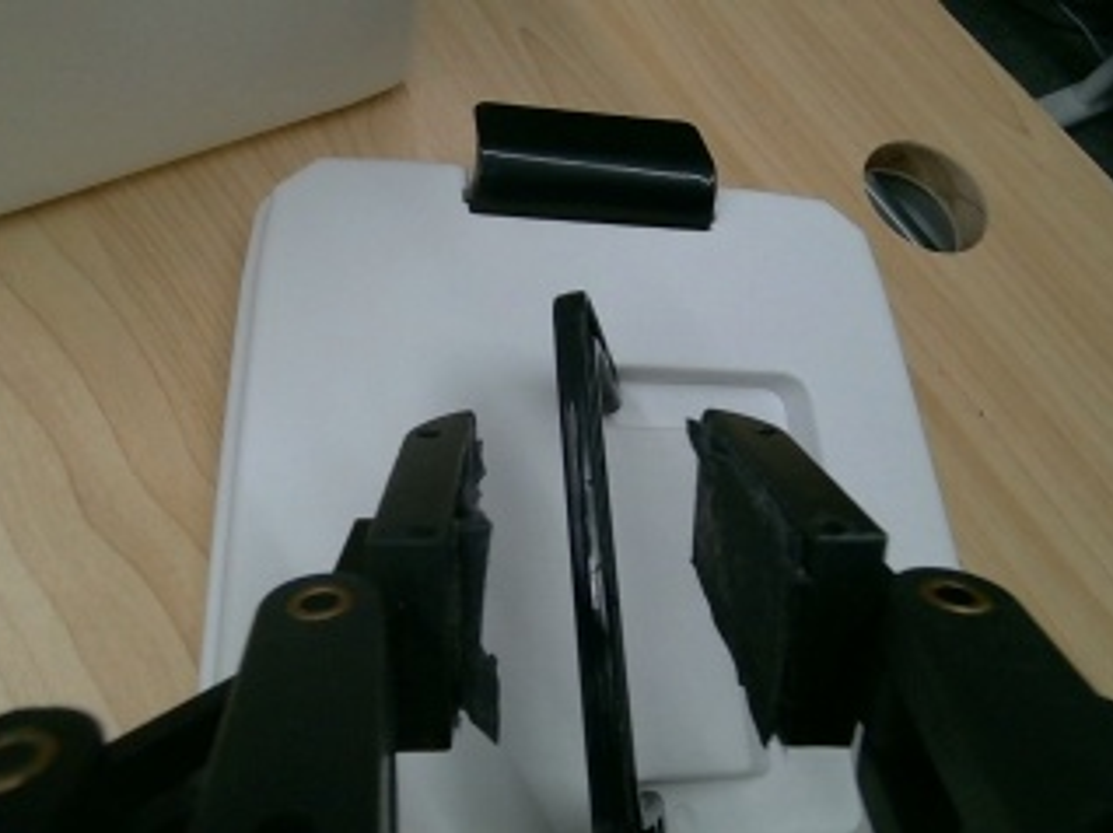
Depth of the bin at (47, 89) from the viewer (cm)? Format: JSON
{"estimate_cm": 17.7}

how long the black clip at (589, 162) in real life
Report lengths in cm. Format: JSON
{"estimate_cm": 6.5}

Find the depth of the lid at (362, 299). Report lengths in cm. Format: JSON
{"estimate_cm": 18.7}

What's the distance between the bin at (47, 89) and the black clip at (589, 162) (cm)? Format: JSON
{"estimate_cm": 13.2}

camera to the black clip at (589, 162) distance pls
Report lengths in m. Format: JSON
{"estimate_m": 0.203}

